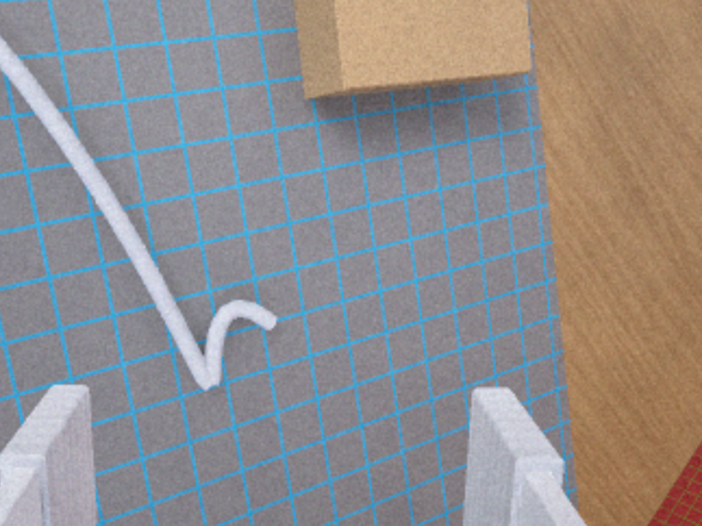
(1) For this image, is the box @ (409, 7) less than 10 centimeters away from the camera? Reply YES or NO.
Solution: NO
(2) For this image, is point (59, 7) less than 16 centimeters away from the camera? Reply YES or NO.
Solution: NO
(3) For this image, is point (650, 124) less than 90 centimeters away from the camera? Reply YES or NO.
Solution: YES
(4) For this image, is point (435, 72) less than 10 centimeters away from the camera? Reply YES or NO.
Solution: NO
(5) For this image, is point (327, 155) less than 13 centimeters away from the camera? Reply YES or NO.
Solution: NO
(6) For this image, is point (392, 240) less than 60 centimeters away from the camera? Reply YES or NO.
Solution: YES
